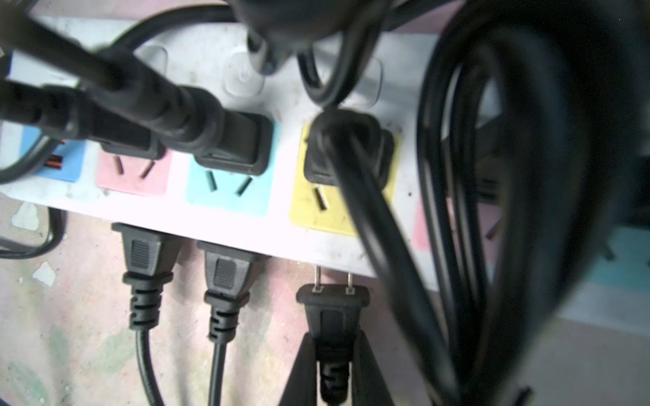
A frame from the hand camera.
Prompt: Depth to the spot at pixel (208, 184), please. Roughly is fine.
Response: Roughly 9 centimeters.

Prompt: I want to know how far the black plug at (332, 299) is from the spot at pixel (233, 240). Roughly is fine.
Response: Roughly 4 centimeters.

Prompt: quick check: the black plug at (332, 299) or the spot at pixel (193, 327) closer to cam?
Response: The black plug at (332, 299).

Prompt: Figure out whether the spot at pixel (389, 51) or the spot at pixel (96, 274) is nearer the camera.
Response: The spot at pixel (389, 51).

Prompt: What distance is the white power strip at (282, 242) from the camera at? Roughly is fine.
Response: Roughly 9 centimeters.

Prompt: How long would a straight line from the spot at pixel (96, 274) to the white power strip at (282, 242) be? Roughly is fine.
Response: Roughly 12 centimeters.

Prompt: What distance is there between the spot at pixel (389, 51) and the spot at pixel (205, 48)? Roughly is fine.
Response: Roughly 7 centimeters.

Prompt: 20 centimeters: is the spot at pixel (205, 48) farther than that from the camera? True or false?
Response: False.

